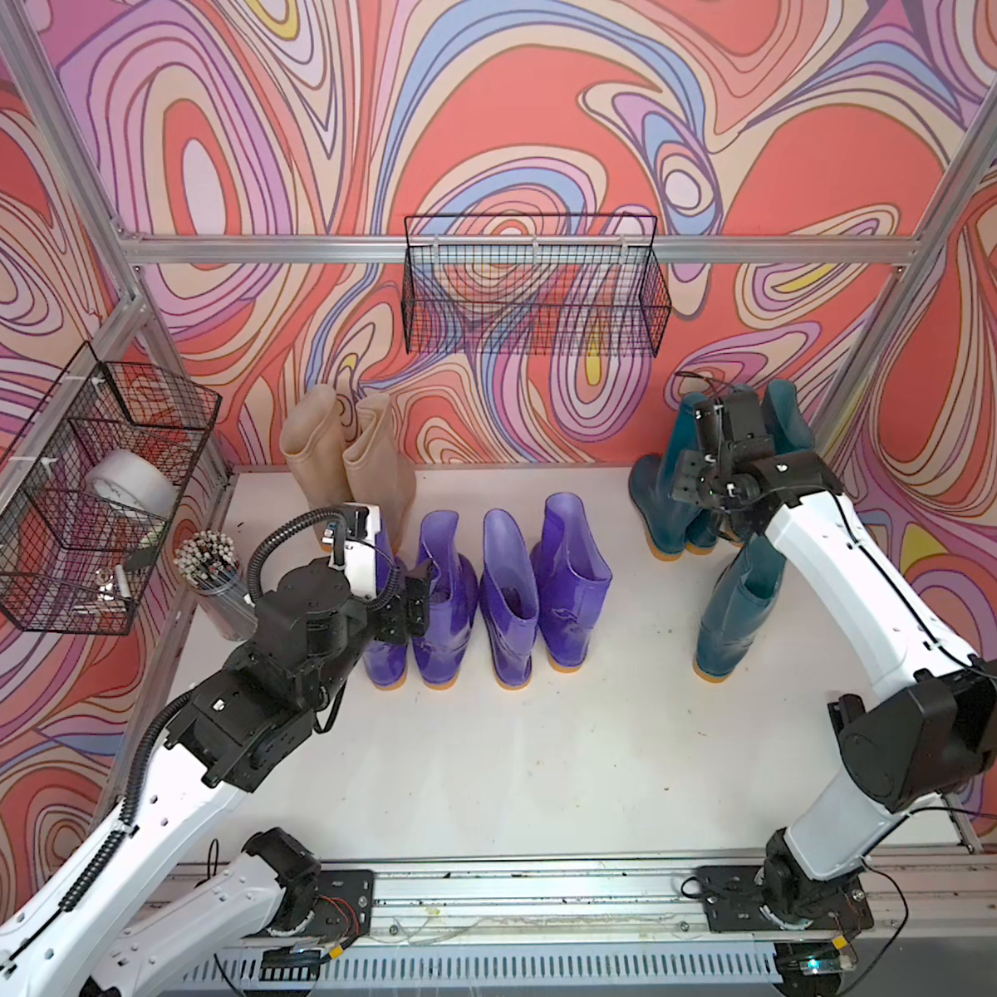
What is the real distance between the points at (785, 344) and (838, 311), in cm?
9.0
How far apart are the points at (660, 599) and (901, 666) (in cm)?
59.1
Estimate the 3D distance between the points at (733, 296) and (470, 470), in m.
0.575
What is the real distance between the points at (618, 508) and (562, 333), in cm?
33.7
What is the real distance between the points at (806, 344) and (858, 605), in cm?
73.4
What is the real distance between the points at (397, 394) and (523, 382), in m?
0.235
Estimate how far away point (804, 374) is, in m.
1.111
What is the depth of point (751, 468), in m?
0.573
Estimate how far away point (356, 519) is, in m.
0.548
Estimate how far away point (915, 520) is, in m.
0.945
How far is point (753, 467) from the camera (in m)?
0.571
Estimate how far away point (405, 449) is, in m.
1.238
